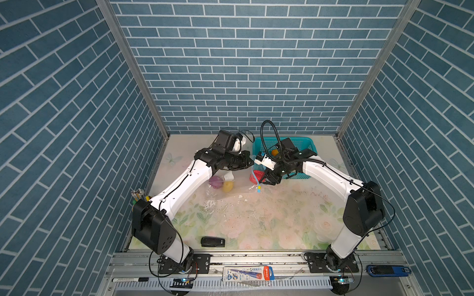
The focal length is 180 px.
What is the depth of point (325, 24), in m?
0.773
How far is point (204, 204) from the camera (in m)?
0.923
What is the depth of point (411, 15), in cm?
72.9
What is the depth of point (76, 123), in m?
0.601
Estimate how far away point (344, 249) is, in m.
0.611
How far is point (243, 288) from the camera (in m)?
0.706
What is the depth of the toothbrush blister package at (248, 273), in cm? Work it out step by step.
Edges: (221, 274), (274, 272)
Actual span ≈ 21.2 cm
Span in pixels = √((274 - 221)² + (274 - 272)²) = 53 px
Distance from the camera = focal length × actual span / span in pixels = 180 × 21.2 / 53 = 72.0 cm
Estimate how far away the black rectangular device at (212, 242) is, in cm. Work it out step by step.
Edges: (200, 242), (224, 242)
Actual span ≈ 10.3 cm
Span in pixels = 224 - 200 = 24 px
Distance from the camera = focal length × actual span / span in pixels = 180 × 10.3 / 24 = 77.3 cm
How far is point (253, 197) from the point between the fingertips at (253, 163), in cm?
25.1
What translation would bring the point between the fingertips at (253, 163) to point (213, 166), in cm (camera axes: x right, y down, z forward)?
-13.3, -0.6, -23.5
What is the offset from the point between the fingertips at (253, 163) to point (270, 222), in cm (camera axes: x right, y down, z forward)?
8.3, 28.8, 7.8
